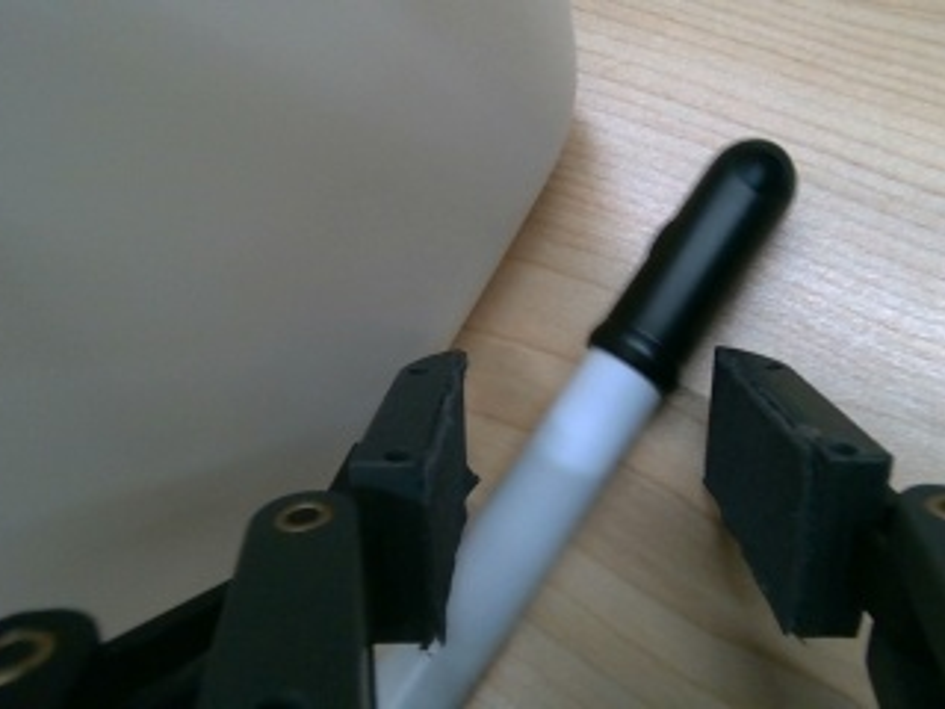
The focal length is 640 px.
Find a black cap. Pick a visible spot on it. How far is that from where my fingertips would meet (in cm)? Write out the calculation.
Where the fingertips would meet: at (584, 391), depth ≈ 11.2 cm
Black cap: at (707, 252), depth ≈ 9.1 cm
Ahead = object depth - fingertip depth = 9.1 - 11.2 = -2.1 cm
Right of the fingertips ≈ 1.6 cm
Down from the fingertips ≈ -2.1 cm
Total distance = √(ahead² + right² + down²) = √((-2.1)² + 1.6² + (-2.1)²) = 3.4 cm
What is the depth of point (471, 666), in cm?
10.2
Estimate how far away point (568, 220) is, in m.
0.126
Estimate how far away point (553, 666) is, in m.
0.104
